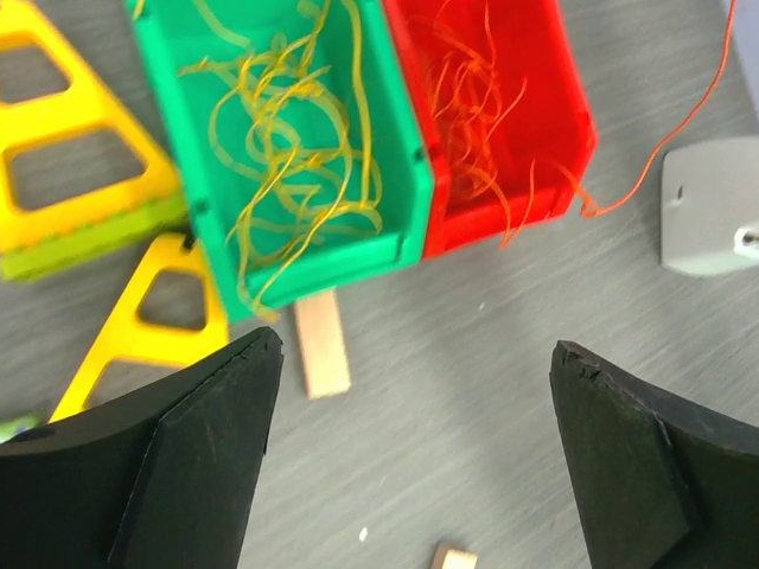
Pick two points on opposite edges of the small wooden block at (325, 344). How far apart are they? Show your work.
True span ~ 2.8 cm
Edges: (298, 349), (343, 341)
Span in pixels = sqrt((343 - 298)**2 + (349 - 341)**2) = 46 px
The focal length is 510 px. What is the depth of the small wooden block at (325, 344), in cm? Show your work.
Depth = focal length * true span / span in pixels = 510 * 2.8 / 46 = 31.0 cm
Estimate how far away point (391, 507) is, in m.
0.341
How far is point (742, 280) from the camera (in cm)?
49.1
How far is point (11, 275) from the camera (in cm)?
24.2
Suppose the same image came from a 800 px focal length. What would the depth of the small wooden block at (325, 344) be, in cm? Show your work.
Depth = focal length * true span / span in pixels = 800 * 2.8 / 46 = 48.7 cm
